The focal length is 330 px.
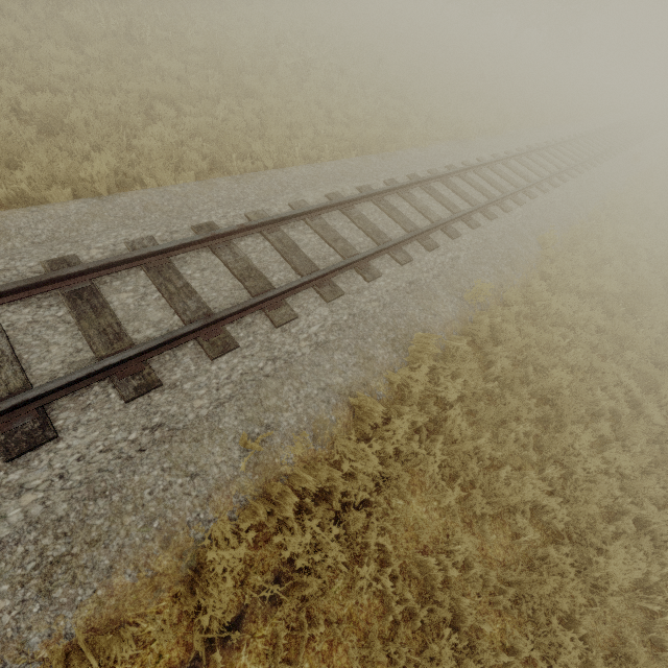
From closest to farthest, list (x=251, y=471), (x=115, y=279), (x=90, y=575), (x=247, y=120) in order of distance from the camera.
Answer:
(x=90, y=575) < (x=251, y=471) < (x=115, y=279) < (x=247, y=120)

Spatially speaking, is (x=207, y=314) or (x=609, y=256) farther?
(x=609, y=256)

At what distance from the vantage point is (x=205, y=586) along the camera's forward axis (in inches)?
134

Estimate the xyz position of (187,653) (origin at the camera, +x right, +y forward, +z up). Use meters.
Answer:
(-1.47, 3.34, -3.20)

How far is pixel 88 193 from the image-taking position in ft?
20.2

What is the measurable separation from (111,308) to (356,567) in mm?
4620

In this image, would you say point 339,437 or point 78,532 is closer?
point 78,532

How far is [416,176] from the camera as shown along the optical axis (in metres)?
9.62

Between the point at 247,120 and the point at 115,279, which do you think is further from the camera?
the point at 247,120

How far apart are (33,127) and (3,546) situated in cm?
798

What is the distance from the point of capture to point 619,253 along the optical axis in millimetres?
12359

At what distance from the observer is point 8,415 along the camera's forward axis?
134 inches

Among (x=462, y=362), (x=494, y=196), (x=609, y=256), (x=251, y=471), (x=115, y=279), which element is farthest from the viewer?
(x=609, y=256)

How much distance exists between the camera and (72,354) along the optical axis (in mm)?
4016

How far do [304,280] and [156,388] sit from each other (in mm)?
2737

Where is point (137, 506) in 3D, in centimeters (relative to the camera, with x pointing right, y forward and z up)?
(-204, 346, -179)

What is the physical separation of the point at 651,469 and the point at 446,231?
6277 mm

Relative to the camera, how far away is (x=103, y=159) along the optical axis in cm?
630

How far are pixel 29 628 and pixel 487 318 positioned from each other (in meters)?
7.77

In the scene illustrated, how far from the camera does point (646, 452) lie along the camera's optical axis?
6.40 metres
